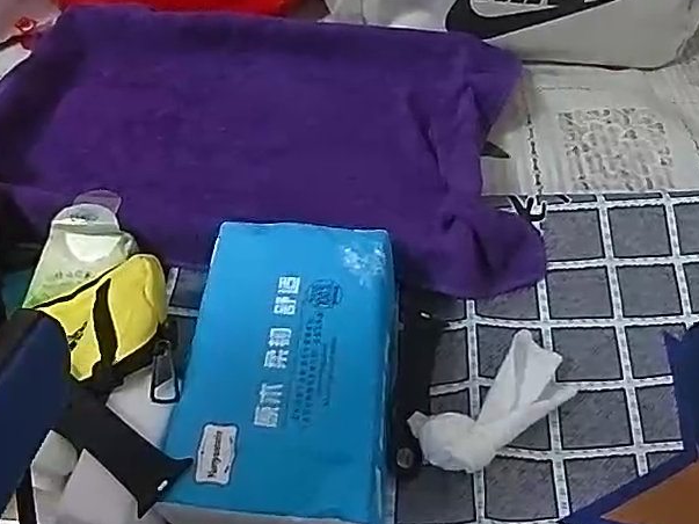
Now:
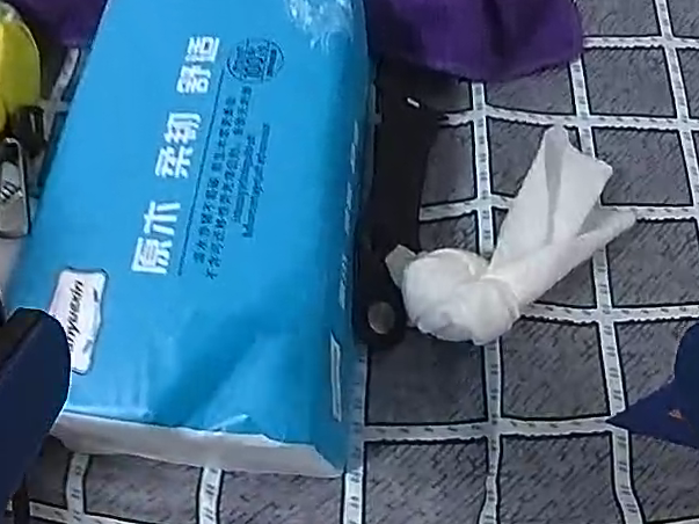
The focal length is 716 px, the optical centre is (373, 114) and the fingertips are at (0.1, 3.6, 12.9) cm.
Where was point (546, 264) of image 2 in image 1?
[515, 421]
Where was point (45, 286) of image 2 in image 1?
[194, 434]
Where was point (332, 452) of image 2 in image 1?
out of view
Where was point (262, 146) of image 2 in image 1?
[332, 350]
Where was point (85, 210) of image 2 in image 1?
[217, 386]
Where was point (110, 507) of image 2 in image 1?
out of view
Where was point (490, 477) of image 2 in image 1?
out of view
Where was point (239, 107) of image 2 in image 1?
[316, 325]
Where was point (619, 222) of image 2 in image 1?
[567, 393]
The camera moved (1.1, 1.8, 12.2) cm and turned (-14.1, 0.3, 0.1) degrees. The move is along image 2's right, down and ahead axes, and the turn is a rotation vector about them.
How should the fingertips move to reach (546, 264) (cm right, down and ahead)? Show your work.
Match in image 1: (515, 421)
Lens distortion: too large to triangulate
Estimated depth: about 20.9 cm
Right of the camera: about 5.2 cm
Down from the camera: about 4.5 cm
Offset = (right, down, depth) - fingertips = (5.2, 4.5, 20.9) - (0.1, 3.6, 12.9) = (5.1, 0.9, 8.0) cm
Between the fingers? no
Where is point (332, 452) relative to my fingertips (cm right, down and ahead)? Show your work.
Match in image 1: out of view, so can't triangulate
Estimated depth: about 17.2 cm
Right of the camera: about -1.1 cm
Down from the camera: about 8.8 cm
Offset = (right, down, depth) - fingertips = (-1.1, 8.8, 17.2) - (0.1, 3.6, 12.9) = (-1.2, 5.2, 4.3) cm
Between the fingers? no
